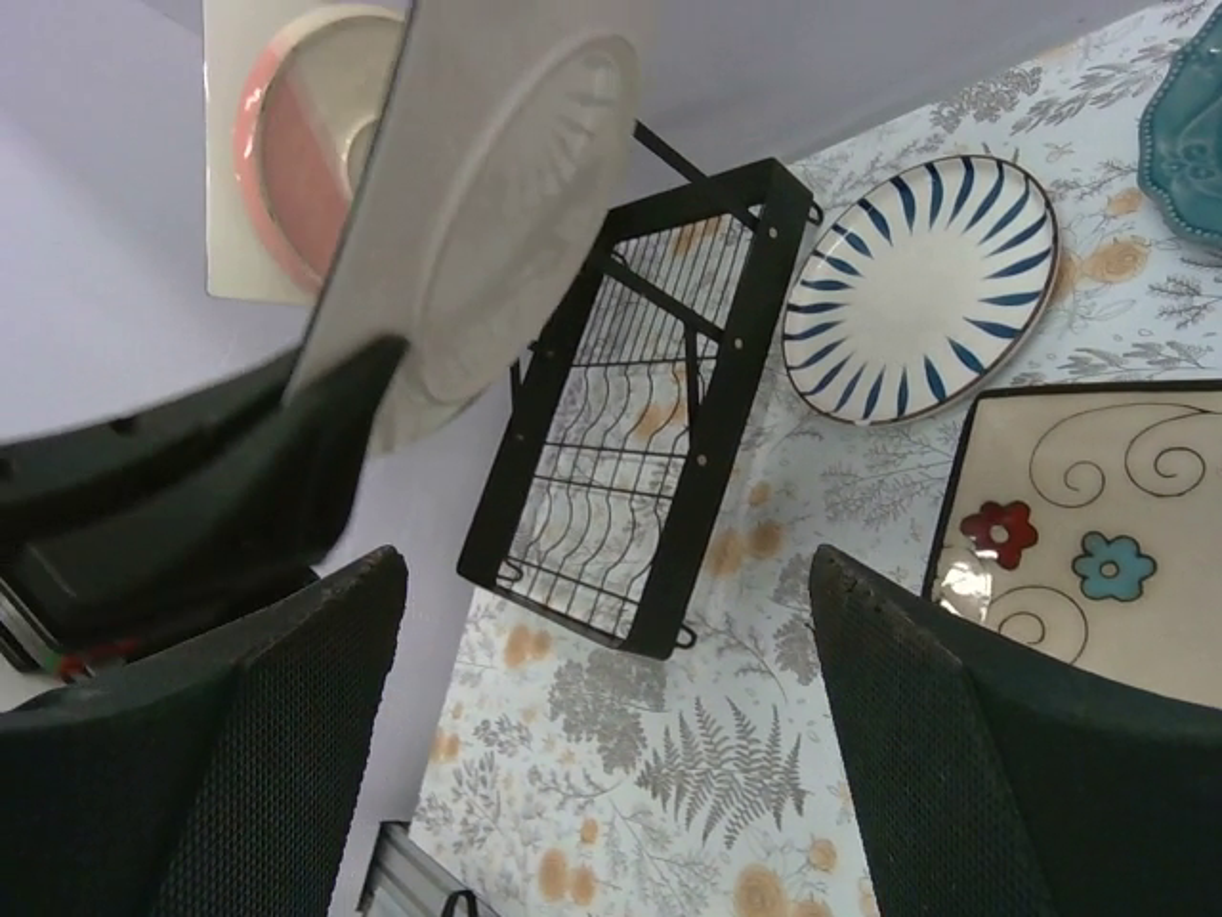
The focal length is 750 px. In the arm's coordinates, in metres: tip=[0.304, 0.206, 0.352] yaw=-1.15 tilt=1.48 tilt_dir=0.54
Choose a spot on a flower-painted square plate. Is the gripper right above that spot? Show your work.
Flower-painted square plate: pixel (1079, 526)
Going straight down, the gripper lands at: (1183, 764)
Error right in the picture ≈ -0.003 m
Error up in the picture ≈ 0.115 m
Picture right, in the arm's axes = (cos(yaw), sin(yaw)) = (cos(-1.15), sin(-1.15)) = (0.408, -0.913)
Picture up, in the arm's axes = (-sin(yaw), cos(yaw)) = (0.913, 0.408)
Move = error right × picture right + error up × picture up = -0.003 × (0.408, -0.913) + 0.115 × (0.913, 0.408) = (0.104, 0.050) m
New position = tip + move = (0.304, 0.206) + (0.104, 0.050) = (0.408, 0.256) m
Length of the move = √(0.104² + 0.050²) = 0.115 m
Lined up (within 0.02 m)? 0.115 ≥ 0.02, so no
